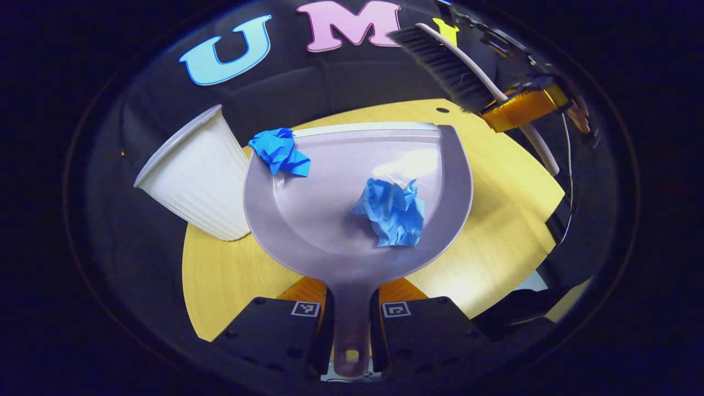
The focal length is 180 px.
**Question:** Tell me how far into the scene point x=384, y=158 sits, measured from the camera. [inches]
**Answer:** About 6in from the camera.

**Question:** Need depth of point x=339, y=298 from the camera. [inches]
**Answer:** Roughly 4in from the viewpoint.

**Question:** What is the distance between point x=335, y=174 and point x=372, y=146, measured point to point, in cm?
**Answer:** Best guess: 4cm.

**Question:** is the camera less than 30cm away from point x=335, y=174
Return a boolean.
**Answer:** True

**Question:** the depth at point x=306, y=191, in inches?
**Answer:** It's 6in away.

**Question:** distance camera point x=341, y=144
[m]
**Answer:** 0.15m from the camera.

